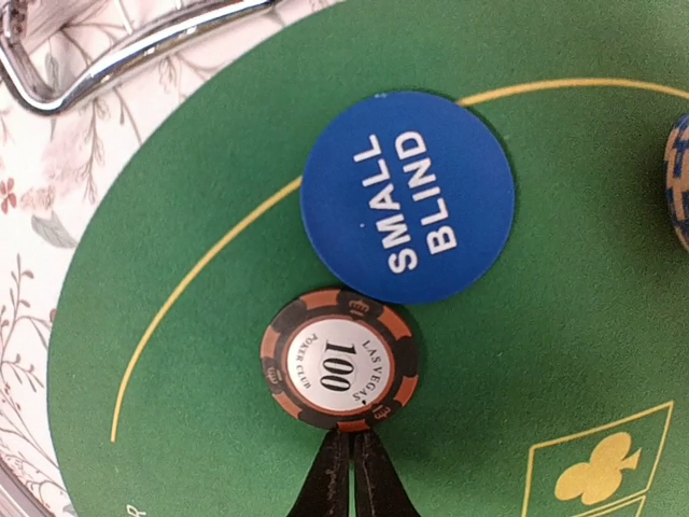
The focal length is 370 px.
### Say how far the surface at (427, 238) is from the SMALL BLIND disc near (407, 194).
They're about 11 millimetres apart.

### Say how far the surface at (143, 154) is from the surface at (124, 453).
They're about 108 millimetres apart.

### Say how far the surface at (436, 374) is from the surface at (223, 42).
They're about 103 millimetres apart.

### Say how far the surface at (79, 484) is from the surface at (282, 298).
They're about 149 millimetres apart.

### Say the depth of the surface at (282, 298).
That's 89 millimetres.

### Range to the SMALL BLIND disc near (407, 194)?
I'd say 80 millimetres.

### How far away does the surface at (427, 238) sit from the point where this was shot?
81 millimetres, roughly.

